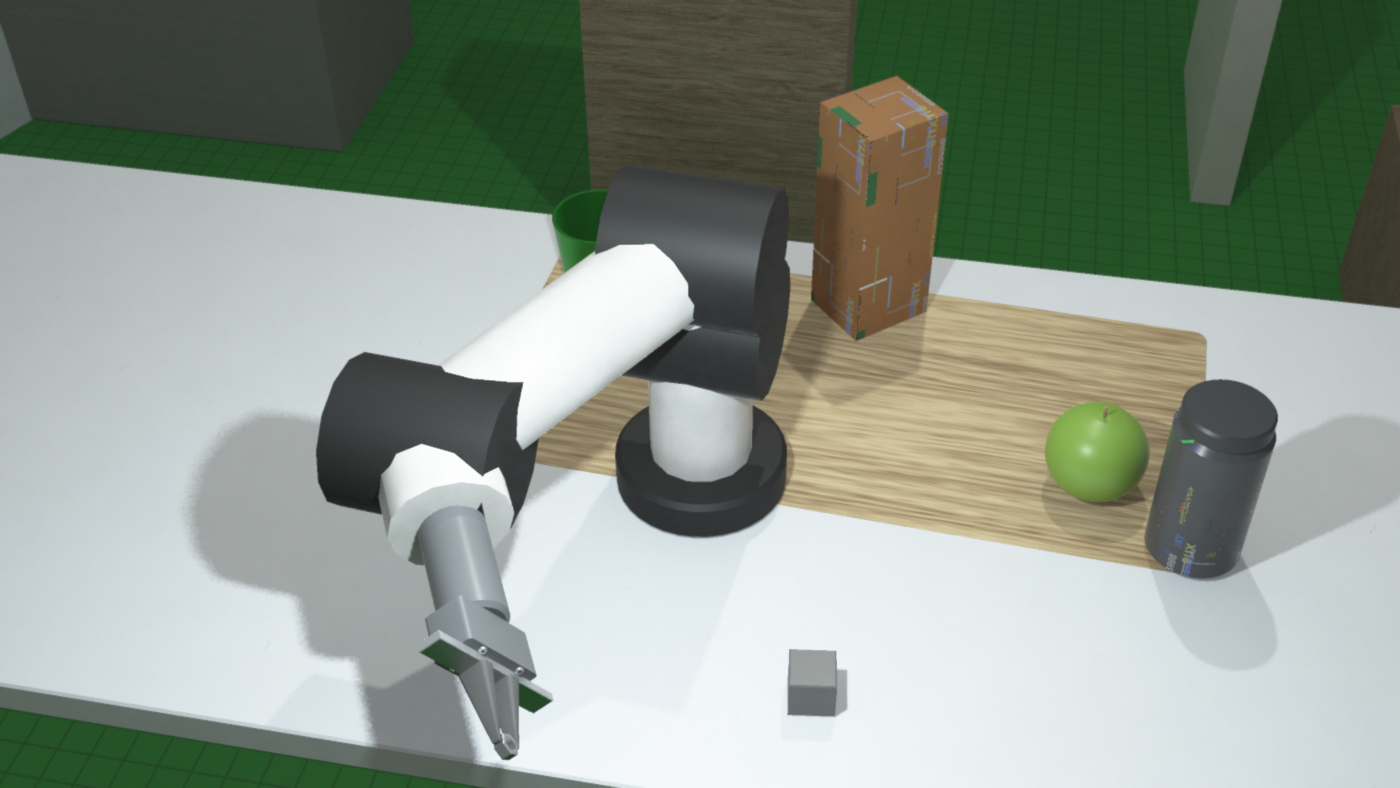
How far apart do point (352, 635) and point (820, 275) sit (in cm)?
51.8

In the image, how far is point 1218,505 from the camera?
3.773 ft

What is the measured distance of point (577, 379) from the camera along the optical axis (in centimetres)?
105.5

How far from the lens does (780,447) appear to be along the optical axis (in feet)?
4.154

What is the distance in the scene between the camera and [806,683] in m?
1.097

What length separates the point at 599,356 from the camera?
105.9 cm

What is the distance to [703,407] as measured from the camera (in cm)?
118.8

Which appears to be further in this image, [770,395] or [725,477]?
[770,395]

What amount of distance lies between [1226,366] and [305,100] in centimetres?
231.6

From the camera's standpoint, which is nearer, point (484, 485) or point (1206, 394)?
point (484, 485)

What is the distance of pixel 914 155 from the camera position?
4.318ft

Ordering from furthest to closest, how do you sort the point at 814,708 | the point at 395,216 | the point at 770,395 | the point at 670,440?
the point at 395,216, the point at 770,395, the point at 670,440, the point at 814,708

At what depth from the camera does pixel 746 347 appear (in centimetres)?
112.5

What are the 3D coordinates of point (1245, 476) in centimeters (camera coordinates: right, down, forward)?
(37.9, 5.7, 113.2)

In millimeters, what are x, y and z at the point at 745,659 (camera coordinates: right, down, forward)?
(32, 188, 1155)

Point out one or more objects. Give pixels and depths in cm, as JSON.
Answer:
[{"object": "box", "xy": [876, 205], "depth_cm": 132.7}, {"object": "block", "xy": [812, 682], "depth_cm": 109.8}]

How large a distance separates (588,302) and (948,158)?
2352 millimetres

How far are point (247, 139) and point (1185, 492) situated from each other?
2612mm
